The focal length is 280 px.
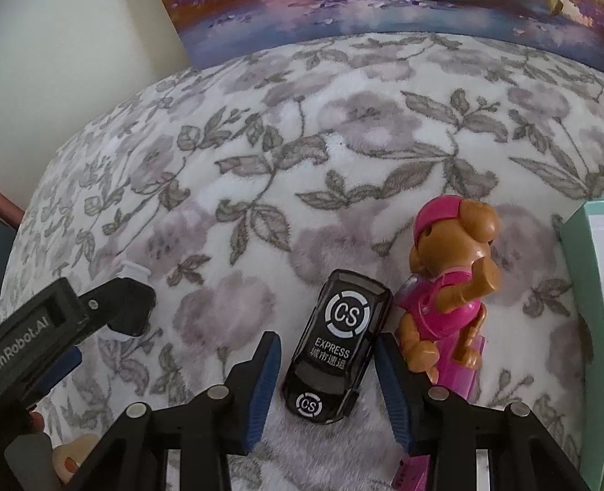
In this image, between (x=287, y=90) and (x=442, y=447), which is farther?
(x=287, y=90)

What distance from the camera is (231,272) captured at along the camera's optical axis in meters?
0.162

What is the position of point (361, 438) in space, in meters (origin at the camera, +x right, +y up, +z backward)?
(0.026, -0.089, -0.106)

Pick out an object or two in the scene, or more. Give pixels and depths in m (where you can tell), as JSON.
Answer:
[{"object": "pink outfit", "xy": [439, 320], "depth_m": 0.089}, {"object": "mint-rimmed white tray", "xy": [583, 290]}]

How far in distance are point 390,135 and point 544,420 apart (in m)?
0.192

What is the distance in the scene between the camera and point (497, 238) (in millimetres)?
124

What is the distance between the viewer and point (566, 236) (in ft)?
0.337

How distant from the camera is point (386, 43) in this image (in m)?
0.225

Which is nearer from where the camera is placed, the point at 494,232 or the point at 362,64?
the point at 494,232

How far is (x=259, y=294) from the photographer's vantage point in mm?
151

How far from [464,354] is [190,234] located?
176 mm

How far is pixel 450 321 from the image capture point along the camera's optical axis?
8.7cm

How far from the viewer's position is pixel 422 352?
8.3 cm

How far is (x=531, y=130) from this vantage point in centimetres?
14.2

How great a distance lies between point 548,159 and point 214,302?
0.238 metres

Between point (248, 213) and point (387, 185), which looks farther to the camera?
point (248, 213)

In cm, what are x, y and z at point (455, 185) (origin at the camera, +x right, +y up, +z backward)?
(8.7, 3.5, -14.2)

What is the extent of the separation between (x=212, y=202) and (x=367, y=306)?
0.134 metres
